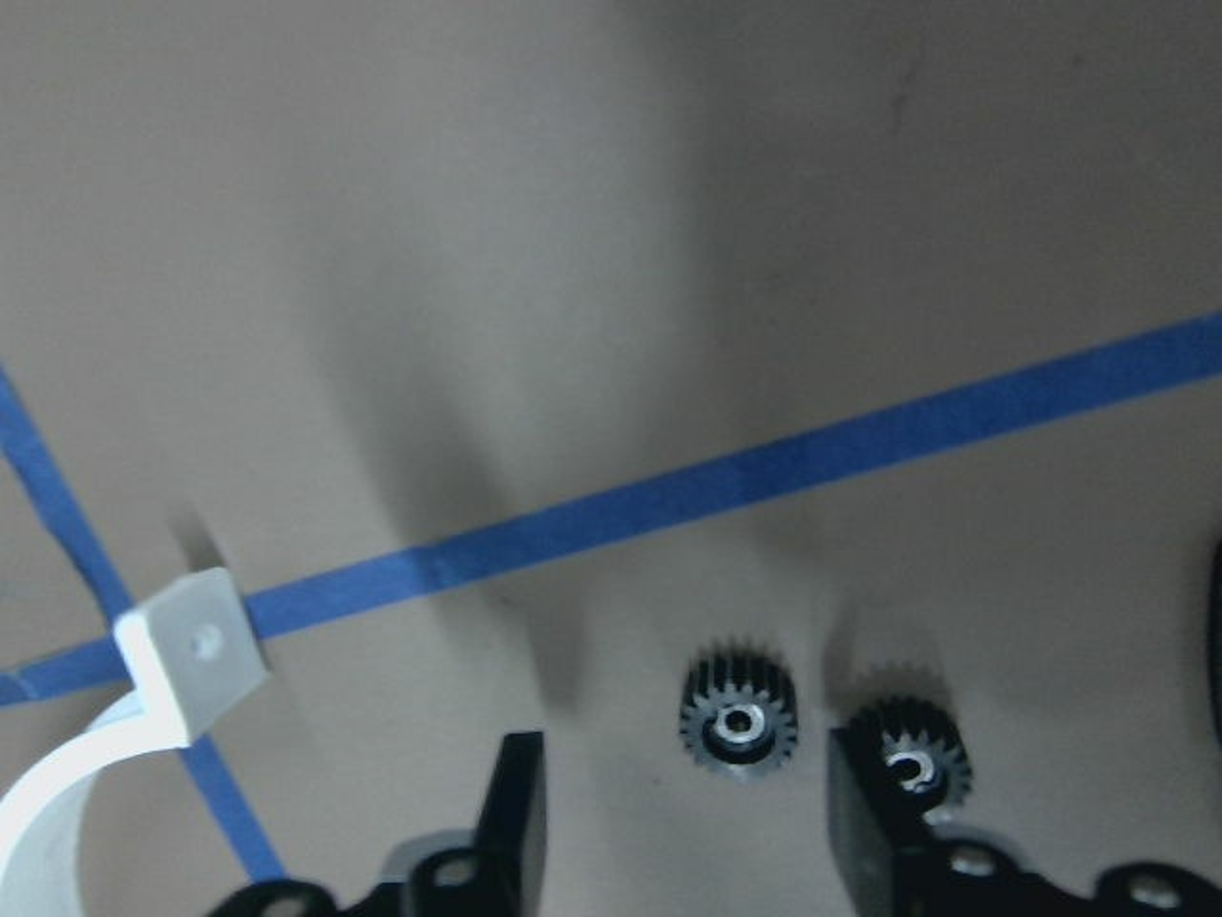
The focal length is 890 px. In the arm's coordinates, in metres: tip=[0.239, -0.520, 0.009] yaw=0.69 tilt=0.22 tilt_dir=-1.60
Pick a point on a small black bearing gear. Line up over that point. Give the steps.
Small black bearing gear: at (736, 725)
Spot straight below the gripper: (687, 760)
Error right in the picture ≈ 0.008 m
Error up in the picture ≈ 0.006 m
Picture right, in the arm's axes = (cos(yaw), sin(yaw)) = (cos(0.69), sin(0.69)) = (0.771, 0.637)
Picture up, in the arm's axes = (-sin(yaw), cos(yaw)) = (-0.637, 0.771)
Move = error right * picture right + error up * picture up = 0.008 * (0.771, 0.637) + 0.006 * (-0.637, 0.771) = (0.002, 0.010) m
Goal = tip + move = (0.239, -0.520) + (0.002, 0.010) = (0.241, -0.510) m
Length of the move = sqrt(0.002^2 + 0.010^2) = 0.010 m
Lined up before the move (within 0.02 m)? 0.010 < 0.02, so yes
